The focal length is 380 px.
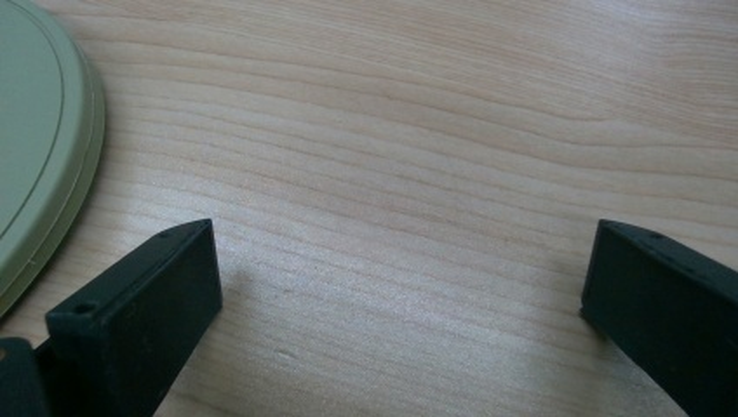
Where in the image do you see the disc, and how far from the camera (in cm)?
[35, 131], 10.2 cm

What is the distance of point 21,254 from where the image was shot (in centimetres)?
8.9

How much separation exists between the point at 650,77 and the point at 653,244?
9.0 centimetres

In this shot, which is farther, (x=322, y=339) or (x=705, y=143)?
(x=705, y=143)

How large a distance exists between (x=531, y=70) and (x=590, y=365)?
0.311 feet

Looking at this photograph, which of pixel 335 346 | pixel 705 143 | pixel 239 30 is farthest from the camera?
pixel 239 30

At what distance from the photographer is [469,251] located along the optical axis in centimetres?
10.1

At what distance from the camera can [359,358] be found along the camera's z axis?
0.089m

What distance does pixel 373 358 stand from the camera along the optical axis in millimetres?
89

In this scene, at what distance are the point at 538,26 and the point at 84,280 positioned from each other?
16.8 centimetres

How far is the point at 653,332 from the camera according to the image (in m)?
0.067

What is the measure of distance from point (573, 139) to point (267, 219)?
0.096 m

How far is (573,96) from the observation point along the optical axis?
125mm

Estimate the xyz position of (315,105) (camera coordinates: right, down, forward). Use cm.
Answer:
(-1.7, -3.4, 12.4)

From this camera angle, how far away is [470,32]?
139 millimetres

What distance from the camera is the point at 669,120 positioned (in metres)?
0.120

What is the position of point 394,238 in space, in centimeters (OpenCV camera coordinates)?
(0.7, 0.8, 10.3)

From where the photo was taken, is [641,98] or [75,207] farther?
[641,98]
